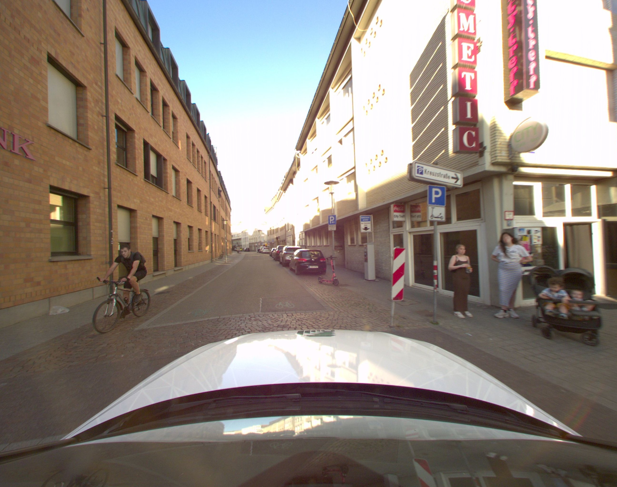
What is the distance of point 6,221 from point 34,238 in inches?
29.3

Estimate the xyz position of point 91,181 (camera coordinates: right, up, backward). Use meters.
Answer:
(-7.72, 2.09, -8.04)

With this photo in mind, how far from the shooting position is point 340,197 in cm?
1473

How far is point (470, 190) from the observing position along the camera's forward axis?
617 centimetres

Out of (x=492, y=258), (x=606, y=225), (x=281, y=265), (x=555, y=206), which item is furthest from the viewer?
(x=281, y=265)

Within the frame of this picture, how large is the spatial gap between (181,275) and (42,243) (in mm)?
8862

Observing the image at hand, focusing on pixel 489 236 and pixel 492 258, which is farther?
pixel 489 236

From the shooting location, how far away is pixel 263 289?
28.1 ft

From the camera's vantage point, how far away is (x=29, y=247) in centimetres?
582

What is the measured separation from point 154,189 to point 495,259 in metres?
15.3

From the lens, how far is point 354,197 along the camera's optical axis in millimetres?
12767

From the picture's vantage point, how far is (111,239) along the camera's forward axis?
28.7ft

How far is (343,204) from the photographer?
13931 mm

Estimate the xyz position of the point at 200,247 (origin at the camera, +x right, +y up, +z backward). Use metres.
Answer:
(-10.97, -0.52, -22.63)

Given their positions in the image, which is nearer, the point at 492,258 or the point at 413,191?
the point at 492,258

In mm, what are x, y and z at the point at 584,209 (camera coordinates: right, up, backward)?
(7407, 868, -6280)

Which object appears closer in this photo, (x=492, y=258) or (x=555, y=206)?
(x=492, y=258)

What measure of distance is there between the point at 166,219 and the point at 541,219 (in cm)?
1710

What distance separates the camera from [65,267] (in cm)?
688

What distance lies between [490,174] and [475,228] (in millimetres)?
1368

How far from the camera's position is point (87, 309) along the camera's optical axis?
683 centimetres

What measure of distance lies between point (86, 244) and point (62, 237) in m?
0.64

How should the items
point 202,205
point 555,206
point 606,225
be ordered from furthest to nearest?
point 202,205 → point 555,206 → point 606,225
